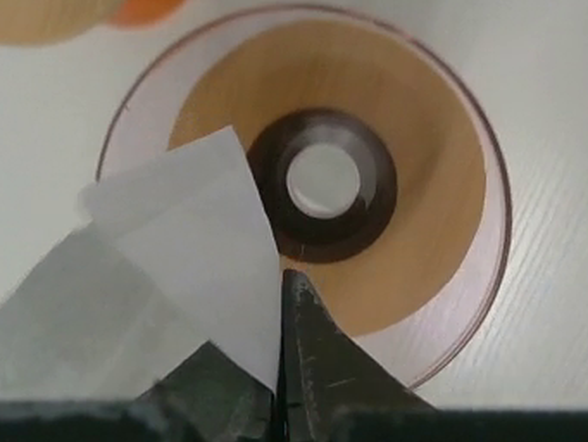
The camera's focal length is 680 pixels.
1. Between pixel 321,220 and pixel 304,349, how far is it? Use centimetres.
16.7 cm.
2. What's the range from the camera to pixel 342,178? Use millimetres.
257 mm.
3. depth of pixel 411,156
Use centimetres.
24.8 cm.
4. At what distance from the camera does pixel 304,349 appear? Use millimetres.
97 mm.
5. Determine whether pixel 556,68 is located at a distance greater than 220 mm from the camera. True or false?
True.
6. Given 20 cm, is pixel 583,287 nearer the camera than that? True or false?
False.
